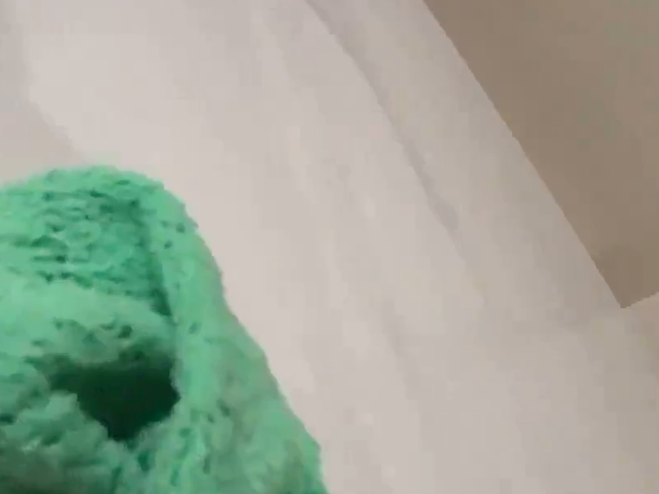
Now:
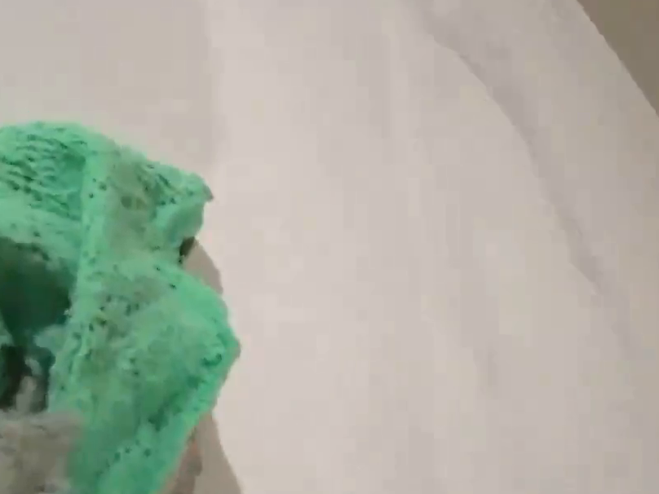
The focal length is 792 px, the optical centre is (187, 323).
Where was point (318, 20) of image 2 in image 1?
out of view
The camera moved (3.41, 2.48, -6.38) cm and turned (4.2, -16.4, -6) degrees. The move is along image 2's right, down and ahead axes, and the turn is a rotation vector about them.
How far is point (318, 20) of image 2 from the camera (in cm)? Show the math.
In image 1: out of view, so can't triangulate
Estimated depth ≈ 36.6 cm
